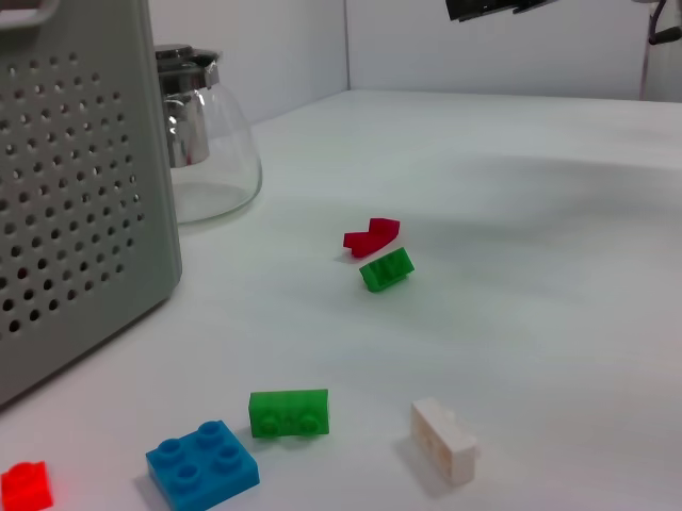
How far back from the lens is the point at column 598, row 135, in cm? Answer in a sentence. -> Seen from the camera, the point at column 598, row 135 lies at a depth of 65.2 centimeters.
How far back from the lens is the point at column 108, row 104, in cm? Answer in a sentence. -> Seen from the camera, the point at column 108, row 104 lies at a depth of 30.7 centimeters.
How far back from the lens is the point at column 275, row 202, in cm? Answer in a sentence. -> Seen from the camera, the point at column 275, row 202 lies at a depth of 53.1 centimeters.
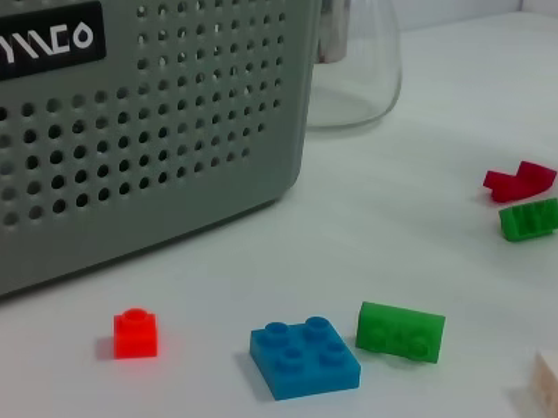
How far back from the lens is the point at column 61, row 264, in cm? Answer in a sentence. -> Seen from the camera, the point at column 61, row 264 lies at a depth of 34.5 centimeters.
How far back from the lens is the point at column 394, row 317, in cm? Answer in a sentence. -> Seen from the camera, the point at column 394, row 317 lies at a depth of 32.0 centimeters.
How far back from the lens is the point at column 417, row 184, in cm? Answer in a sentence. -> Seen from the camera, the point at column 417, row 184 lies at a depth of 48.9 centimeters.
